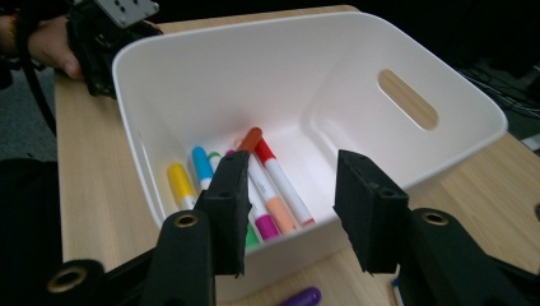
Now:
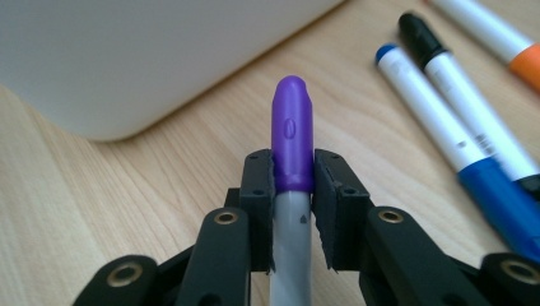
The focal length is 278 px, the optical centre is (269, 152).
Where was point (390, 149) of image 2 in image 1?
out of view
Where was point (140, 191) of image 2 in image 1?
out of view
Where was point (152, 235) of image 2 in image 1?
out of view
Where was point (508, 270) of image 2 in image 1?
on the gripper
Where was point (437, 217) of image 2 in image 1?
out of view
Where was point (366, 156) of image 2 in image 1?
out of view
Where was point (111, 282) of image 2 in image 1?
on the gripper
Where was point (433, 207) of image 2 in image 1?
out of view
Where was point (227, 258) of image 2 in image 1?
on the gripper
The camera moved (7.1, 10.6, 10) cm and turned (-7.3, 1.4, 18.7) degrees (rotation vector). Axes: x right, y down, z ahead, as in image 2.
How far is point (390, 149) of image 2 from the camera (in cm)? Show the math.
In image 1: out of view, so can't triangulate
Depth by eye ~ 14.9 cm
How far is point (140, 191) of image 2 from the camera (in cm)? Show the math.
In image 1: out of view, so can't triangulate
Depth by eye ~ 14.1 cm
